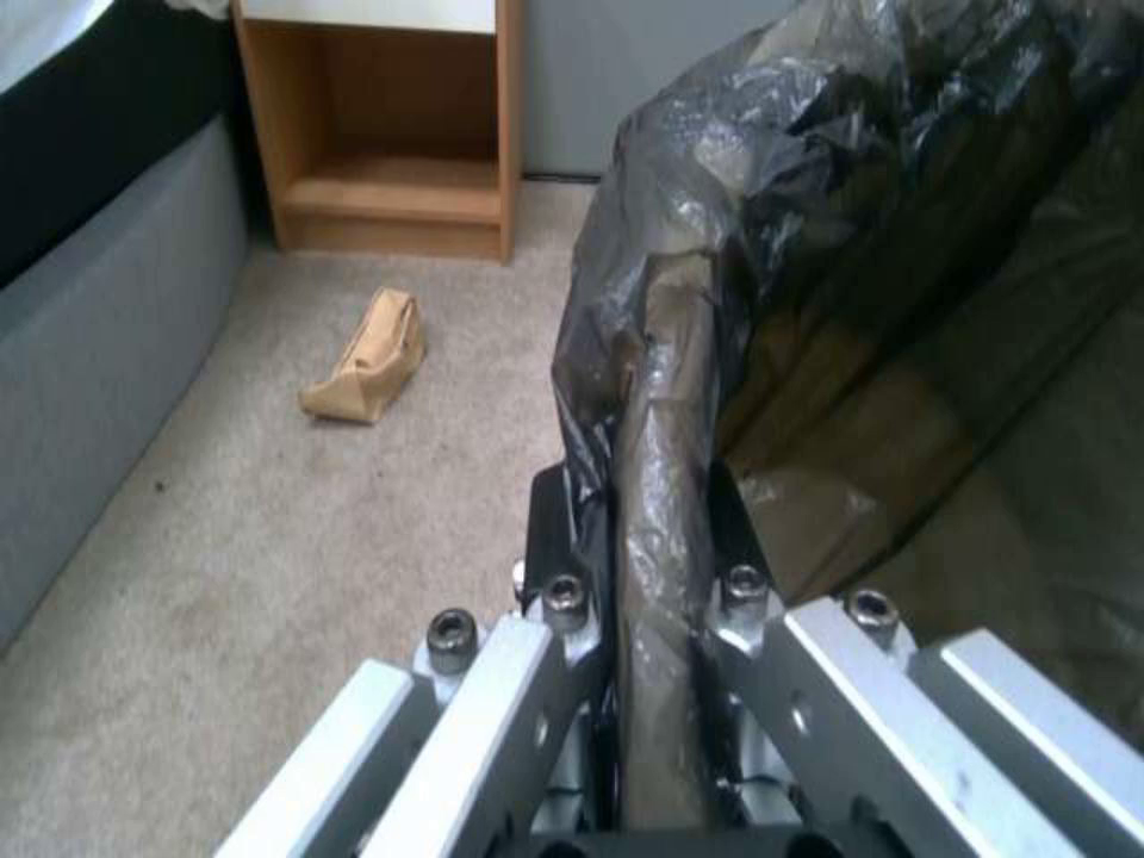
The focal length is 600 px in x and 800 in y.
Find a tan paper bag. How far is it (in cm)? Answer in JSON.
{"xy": [383, 355], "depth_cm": 73.8}
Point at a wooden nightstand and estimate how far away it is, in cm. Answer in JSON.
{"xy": [387, 99], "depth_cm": 117.0}
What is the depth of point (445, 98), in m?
1.17
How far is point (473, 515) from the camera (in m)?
0.63
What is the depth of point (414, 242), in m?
1.01
